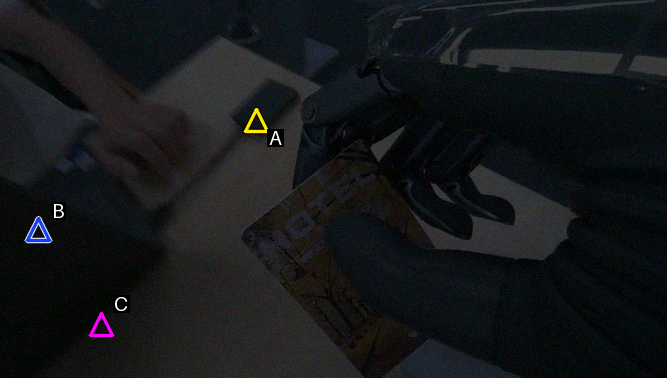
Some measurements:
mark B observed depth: 20.4 centimetres.
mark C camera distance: 31.3 centimetres.
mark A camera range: 40.9 centimetres.
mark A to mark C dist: 26.0 centimetres.
